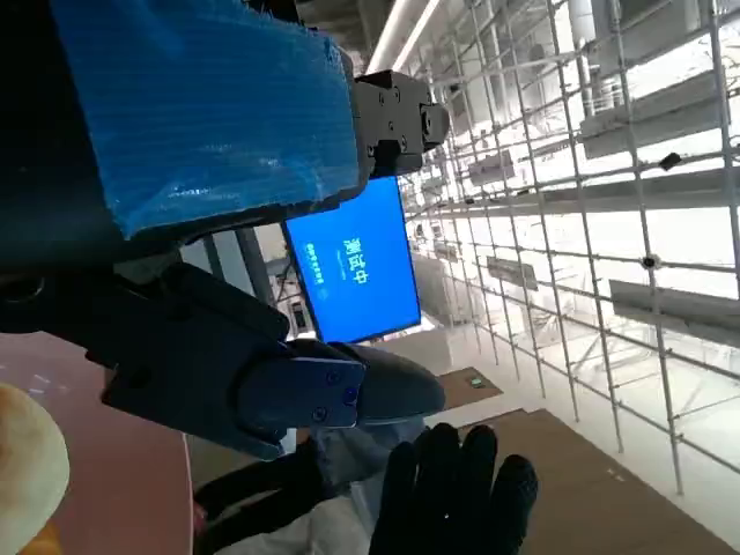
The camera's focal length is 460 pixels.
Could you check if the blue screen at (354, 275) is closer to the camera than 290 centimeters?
Yes.
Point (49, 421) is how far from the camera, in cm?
18.0 centimeters.
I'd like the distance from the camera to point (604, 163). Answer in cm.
289.0 centimeters.
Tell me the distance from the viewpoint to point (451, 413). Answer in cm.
415.1 centimeters.
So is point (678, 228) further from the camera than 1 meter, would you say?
Yes.
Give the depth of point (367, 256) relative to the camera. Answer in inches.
54.1 inches.
